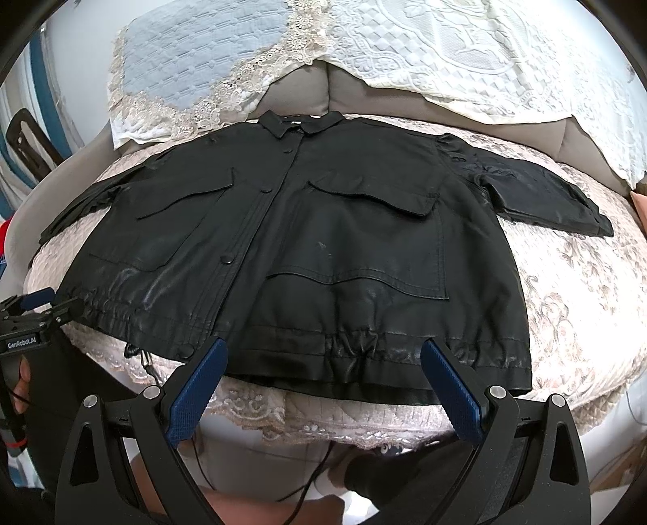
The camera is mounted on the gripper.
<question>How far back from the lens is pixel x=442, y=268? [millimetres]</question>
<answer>205 millimetres</answer>
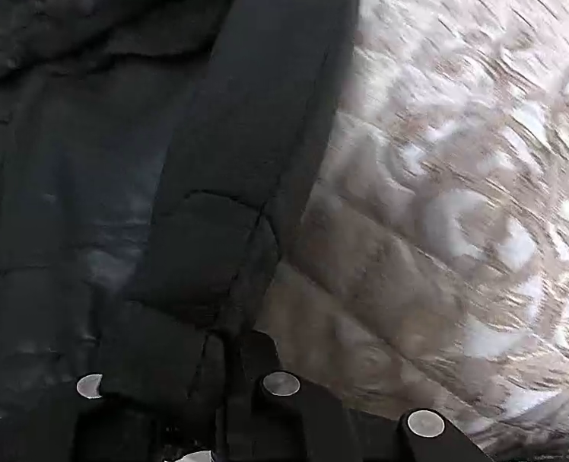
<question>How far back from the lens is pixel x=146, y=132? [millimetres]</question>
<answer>208 millimetres</answer>
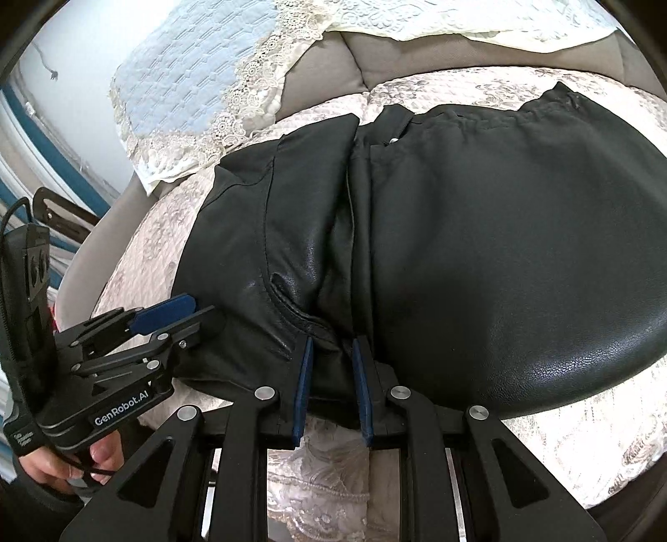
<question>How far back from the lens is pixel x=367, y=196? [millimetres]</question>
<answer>147 millimetres</answer>
